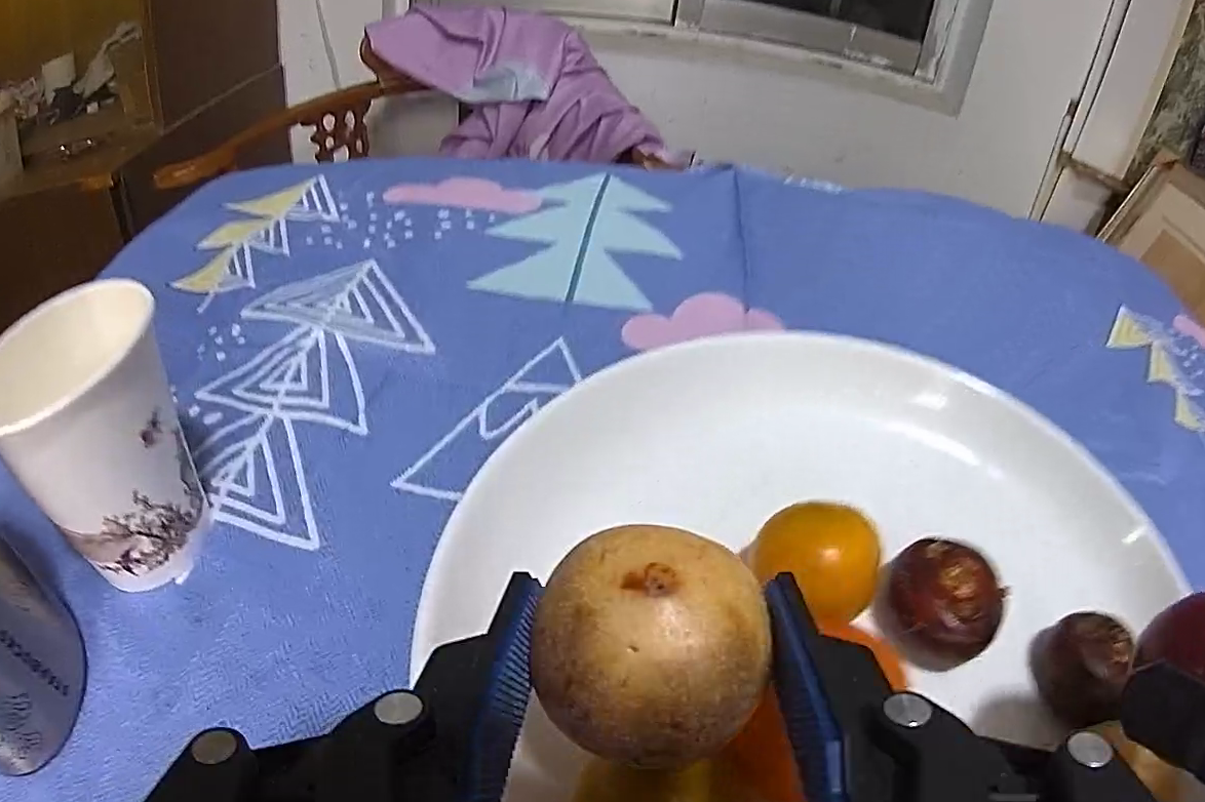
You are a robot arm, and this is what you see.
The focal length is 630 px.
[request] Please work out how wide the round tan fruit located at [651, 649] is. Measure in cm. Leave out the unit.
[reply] 4.0
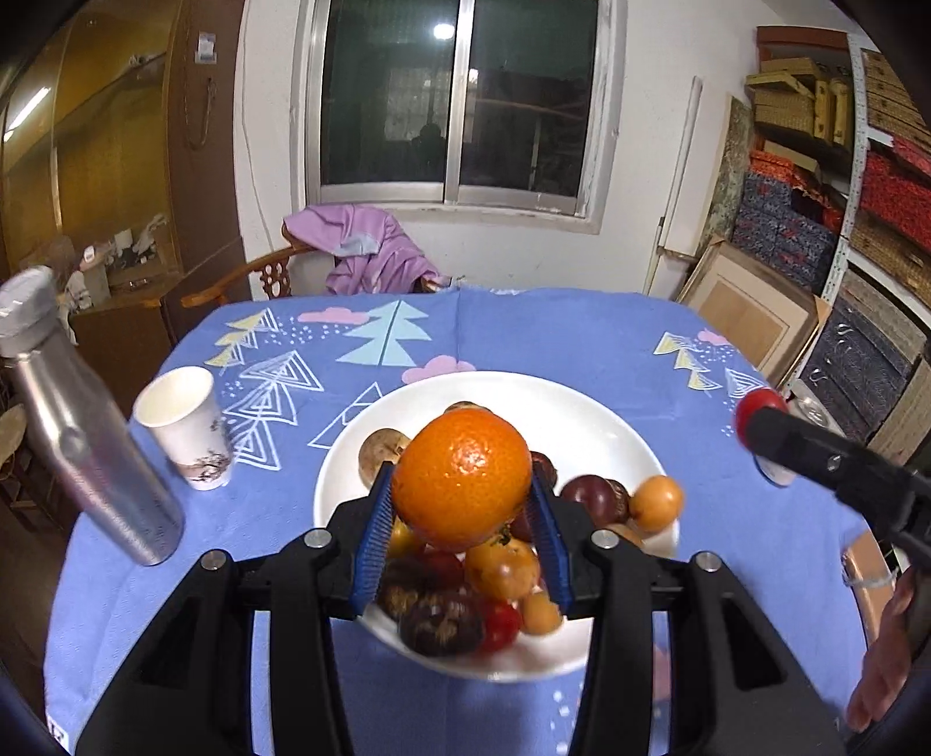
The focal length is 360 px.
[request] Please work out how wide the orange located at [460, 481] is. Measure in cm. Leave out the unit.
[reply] 4.2
